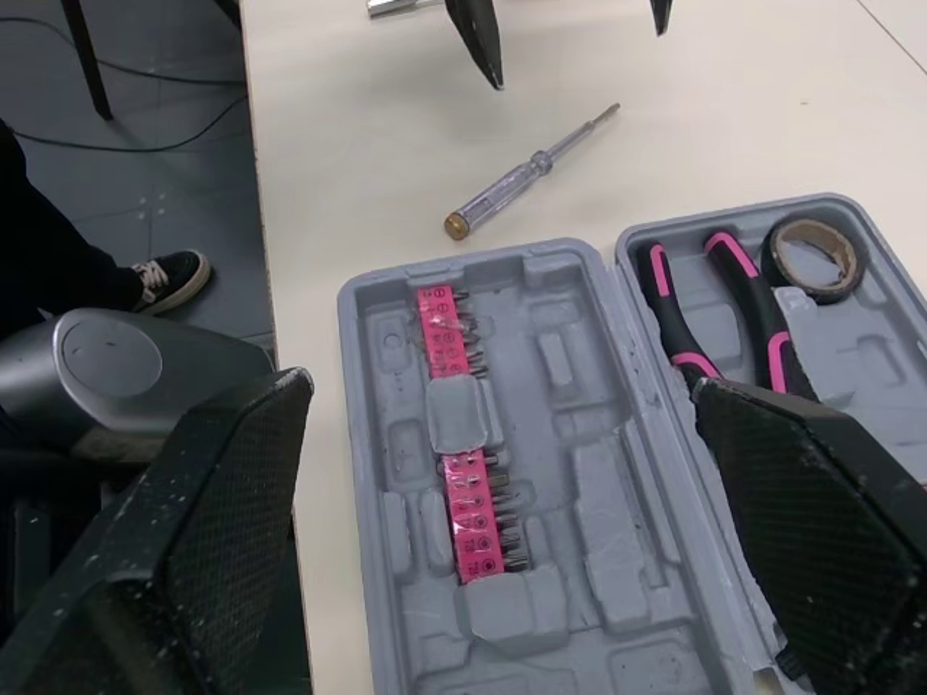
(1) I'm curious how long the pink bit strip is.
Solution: Probably 1.8 in.
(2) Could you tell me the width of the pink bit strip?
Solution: Just about 0.6 in.
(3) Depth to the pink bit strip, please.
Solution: The pink bit strip sits about 8.6 in away.
